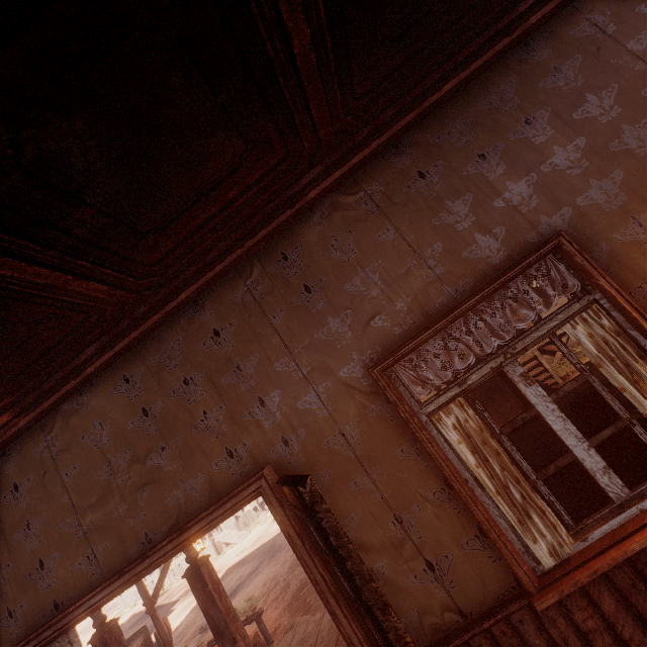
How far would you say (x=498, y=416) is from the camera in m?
10.9

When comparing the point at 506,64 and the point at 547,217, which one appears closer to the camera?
the point at 547,217

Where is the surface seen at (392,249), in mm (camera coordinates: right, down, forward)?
(516, -554, 2410)

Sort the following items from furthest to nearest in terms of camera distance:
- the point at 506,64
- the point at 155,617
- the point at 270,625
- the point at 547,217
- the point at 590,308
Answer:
the point at 270,625
the point at 155,617
the point at 506,64
the point at 547,217
the point at 590,308

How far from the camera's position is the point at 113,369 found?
108 inches

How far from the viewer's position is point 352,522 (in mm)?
2217

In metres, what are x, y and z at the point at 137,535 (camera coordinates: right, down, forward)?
(-1.44, 1.65, 2.52)

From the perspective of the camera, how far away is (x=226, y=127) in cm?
180

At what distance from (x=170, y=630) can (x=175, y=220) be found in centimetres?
1099

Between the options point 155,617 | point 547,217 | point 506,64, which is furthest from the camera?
point 155,617

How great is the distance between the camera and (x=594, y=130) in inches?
88.0

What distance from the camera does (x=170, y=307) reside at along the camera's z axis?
2.62m

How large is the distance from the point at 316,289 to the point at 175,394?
1.42 metres

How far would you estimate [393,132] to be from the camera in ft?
7.98

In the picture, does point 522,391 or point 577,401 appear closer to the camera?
point 522,391

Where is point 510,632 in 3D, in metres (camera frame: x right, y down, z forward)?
(1.11, 1.84, 1.92)

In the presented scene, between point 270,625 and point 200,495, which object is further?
point 270,625

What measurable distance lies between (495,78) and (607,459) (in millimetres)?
2882

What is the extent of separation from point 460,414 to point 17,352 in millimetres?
3078

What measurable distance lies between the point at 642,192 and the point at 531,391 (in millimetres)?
1502

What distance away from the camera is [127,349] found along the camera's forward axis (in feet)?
8.90

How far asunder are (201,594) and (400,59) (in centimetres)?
693

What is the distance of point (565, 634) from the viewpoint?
1.87 m
